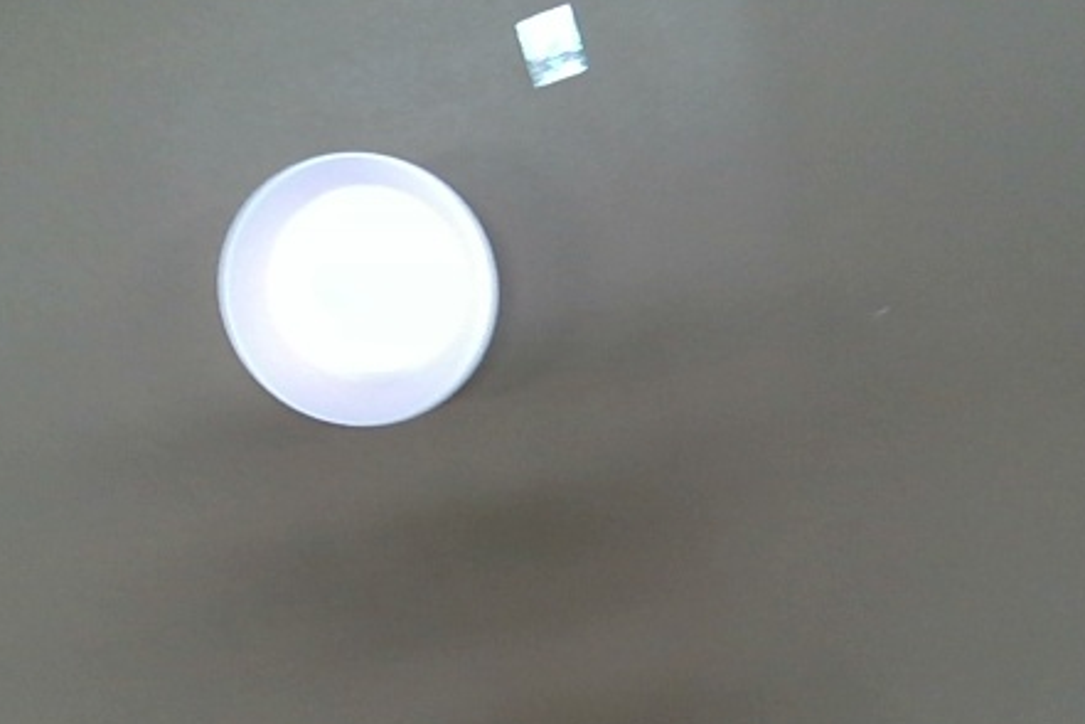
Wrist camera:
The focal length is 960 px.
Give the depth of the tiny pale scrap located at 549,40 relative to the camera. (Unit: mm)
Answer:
I'd estimate 430 millimetres.
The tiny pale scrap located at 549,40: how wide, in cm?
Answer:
Close to 3 centimetres.
